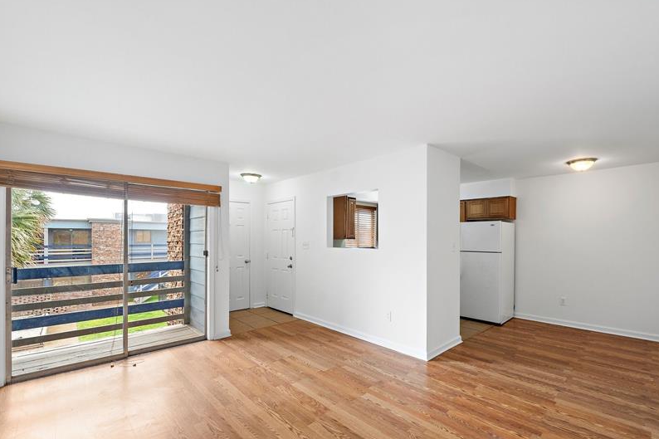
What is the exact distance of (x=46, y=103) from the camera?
9.81ft

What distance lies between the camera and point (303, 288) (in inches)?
225

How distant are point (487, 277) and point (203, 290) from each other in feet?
14.6

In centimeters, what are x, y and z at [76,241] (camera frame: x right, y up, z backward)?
(-276, -26, -396)

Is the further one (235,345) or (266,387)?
(235,345)

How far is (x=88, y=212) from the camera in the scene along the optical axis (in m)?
4.03

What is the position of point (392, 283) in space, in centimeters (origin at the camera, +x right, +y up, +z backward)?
(84, -84, -417)

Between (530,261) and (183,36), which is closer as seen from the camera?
(183,36)

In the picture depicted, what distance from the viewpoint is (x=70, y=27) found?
1.92 meters

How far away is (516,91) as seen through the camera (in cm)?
235

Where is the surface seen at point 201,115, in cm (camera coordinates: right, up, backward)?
(-113, 93, -316)

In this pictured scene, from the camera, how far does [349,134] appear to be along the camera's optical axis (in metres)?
3.53

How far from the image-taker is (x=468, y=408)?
102 inches

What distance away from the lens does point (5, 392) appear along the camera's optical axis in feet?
10.8

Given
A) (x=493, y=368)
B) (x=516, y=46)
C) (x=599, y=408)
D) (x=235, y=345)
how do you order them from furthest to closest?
(x=235, y=345) > (x=493, y=368) > (x=599, y=408) > (x=516, y=46)

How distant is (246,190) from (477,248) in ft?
14.7

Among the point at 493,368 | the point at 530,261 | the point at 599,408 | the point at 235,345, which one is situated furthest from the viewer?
the point at 530,261

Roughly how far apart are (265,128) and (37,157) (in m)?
2.31

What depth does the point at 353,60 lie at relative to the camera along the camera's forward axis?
6.76 ft

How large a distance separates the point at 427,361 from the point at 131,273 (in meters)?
3.71

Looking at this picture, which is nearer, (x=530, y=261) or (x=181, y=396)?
(x=181, y=396)

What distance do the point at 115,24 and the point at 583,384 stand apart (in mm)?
4561

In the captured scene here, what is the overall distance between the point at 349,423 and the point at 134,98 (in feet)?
10.0
